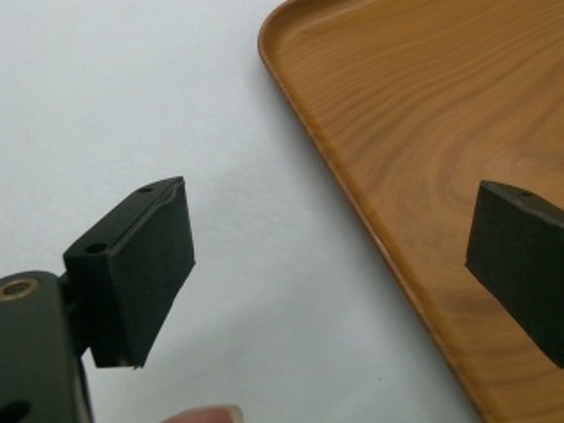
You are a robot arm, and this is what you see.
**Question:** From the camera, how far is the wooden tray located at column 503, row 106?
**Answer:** 0.159 metres

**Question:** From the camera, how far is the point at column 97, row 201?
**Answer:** 0.171 metres

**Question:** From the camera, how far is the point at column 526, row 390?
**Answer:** 0.113 metres

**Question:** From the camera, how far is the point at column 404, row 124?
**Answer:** 0.162 metres

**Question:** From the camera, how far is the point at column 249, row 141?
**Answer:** 0.174 metres

